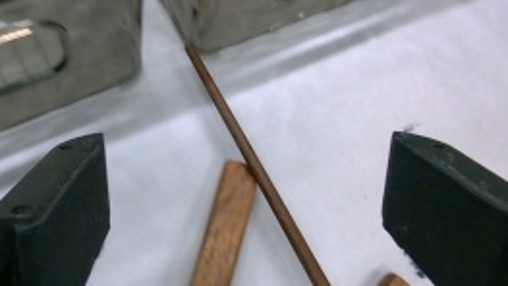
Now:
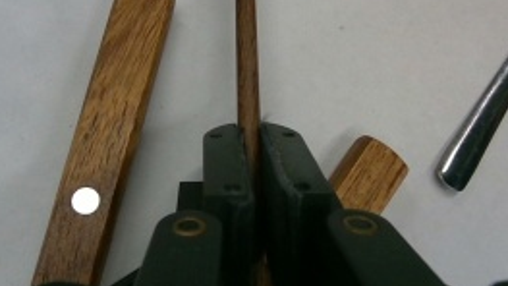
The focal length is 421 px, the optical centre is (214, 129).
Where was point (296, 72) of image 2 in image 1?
[334, 225]
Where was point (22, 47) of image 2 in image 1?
[161, 195]
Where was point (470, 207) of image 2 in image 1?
out of view
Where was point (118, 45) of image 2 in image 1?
[226, 203]
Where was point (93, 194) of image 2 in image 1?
out of view
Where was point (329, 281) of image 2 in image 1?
on the gripper
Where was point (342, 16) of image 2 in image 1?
[366, 188]
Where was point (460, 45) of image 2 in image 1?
hidden
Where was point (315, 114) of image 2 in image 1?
[347, 256]
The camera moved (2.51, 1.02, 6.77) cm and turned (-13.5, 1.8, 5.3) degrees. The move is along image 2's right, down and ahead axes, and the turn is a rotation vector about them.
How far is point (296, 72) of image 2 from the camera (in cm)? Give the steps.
Match in image 1: (334, 225)
Lens distortion: small
Corrected for the turn = (334, 225) rotated by (13.5, -1.8, -5.3) degrees = (321, 113)
Shift in y = 113 - 72 = 41 px
Pixels from centre = 113 - 129 = -16 px
Depth = (focal length · move down - pixels from centre · move ahead) / shift = (421 · 1.02 - (-16) · 6.77) / 41 = (429.42 - (-108.32)) / 41 = 537.74 / 41 = 13.1 cm
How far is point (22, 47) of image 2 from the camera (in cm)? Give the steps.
Match in image 1: (161, 195)
Lens distortion: small
Corrected for the turn = (161, 195) rotated by (13.5, -1.8, -5.3) degrees = (150, 101)
Shift in x = 150 - 22 = 128 px
Pixels from centre = 150 - 214 = -64 px
Depth = (focal length · move right - pixels from centre · move ahead) / shift = (421 · 2.51 - (-64) · 6.77) / 128 = (1056.71 - (-433.28)) / 128 = 1489.99 / 128 = 11.6 cm
